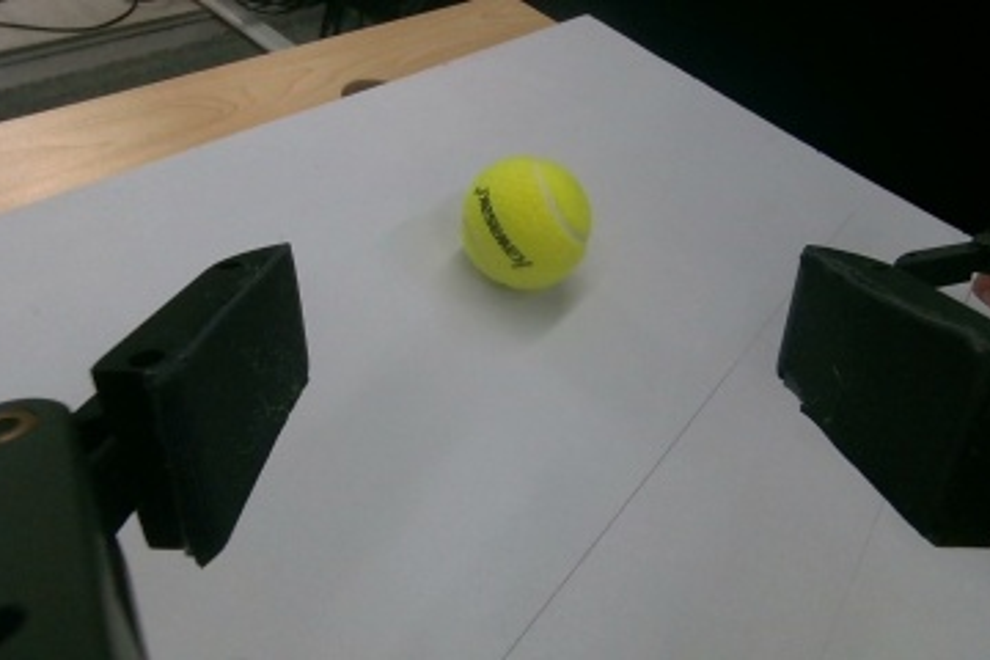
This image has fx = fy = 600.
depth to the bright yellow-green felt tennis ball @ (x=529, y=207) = 27.6 centimeters
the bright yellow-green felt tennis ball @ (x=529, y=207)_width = 6.1 centimeters
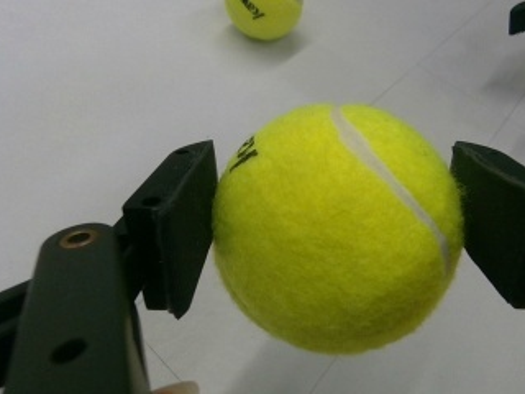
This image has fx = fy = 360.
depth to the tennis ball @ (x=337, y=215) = 6.7 centimeters
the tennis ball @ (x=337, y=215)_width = 5.7 centimeters
